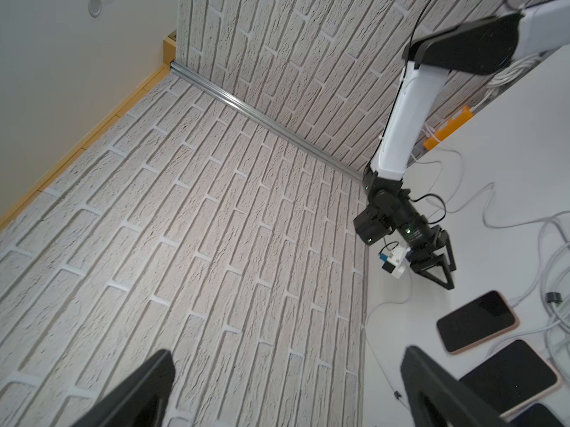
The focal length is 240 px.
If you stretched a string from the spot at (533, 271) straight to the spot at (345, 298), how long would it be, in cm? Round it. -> About 46 cm
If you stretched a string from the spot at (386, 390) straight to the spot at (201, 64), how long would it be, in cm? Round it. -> About 111 cm
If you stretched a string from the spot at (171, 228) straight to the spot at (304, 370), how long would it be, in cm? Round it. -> About 50 cm
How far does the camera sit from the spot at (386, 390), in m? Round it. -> About 0.60 m
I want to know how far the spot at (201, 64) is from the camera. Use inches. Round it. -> About 34 in
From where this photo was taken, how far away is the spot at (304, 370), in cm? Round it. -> About 62 cm
